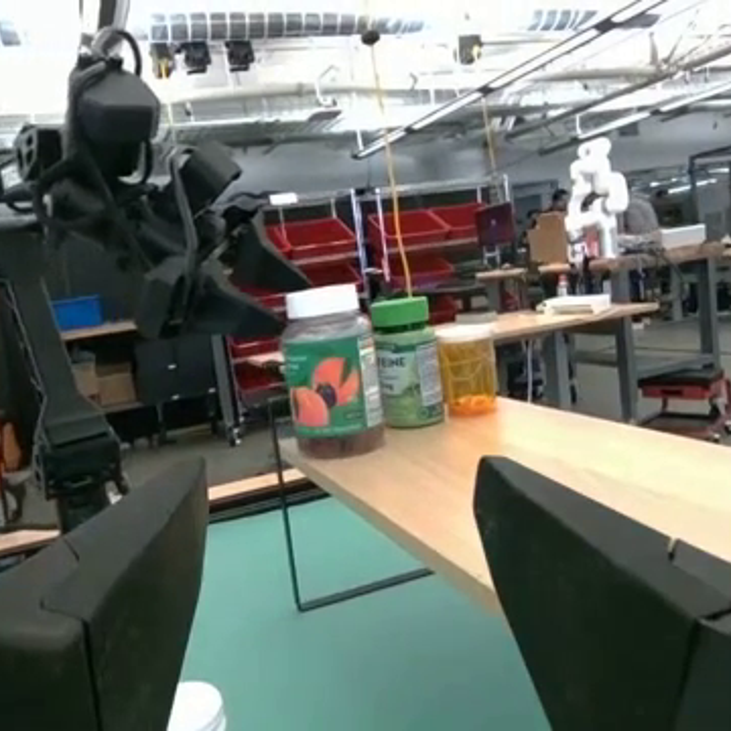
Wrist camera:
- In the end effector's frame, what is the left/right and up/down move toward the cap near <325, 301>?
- right by 2.3 cm / down by 6.3 cm
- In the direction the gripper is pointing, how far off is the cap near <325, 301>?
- 35.4 cm
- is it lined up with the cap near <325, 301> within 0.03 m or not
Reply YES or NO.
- NO
